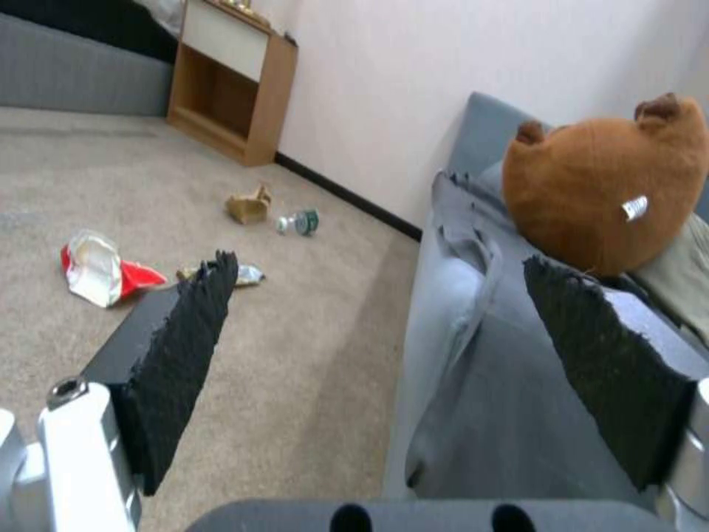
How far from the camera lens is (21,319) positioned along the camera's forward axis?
50.2 cm

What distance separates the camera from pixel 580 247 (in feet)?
1.855

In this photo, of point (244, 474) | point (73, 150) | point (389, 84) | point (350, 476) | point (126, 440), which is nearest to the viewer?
point (126, 440)

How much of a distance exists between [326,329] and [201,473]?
0.408 m

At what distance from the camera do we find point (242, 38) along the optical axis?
146.9 centimetres

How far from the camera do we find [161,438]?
0.076 m

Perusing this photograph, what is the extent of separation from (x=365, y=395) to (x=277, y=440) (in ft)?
0.709

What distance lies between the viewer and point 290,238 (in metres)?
1.153

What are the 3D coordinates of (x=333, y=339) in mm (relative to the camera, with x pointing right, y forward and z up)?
(-49, 806, -122)

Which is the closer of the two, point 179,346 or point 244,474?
point 179,346

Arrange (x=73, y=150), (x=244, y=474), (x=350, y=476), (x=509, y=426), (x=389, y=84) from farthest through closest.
(x=389, y=84), (x=73, y=150), (x=350, y=476), (x=244, y=474), (x=509, y=426)

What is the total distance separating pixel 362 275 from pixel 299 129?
921 millimetres

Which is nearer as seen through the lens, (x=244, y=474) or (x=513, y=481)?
(x=513, y=481)

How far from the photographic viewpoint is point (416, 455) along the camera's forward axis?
0.298 m

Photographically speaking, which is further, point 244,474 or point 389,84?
point 389,84

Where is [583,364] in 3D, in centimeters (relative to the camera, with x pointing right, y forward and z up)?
(6.2, 9.7, -2.0)

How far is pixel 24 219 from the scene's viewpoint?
677mm

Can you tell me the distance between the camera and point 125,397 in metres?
0.066

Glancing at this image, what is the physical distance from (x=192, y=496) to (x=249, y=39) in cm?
140.4

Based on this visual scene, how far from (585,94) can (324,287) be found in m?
1.367

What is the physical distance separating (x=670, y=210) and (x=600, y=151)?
111 millimetres

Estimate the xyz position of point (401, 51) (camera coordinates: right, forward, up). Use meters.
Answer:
(0.217, 1.681, 0.759)

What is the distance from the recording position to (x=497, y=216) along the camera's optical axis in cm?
69.6
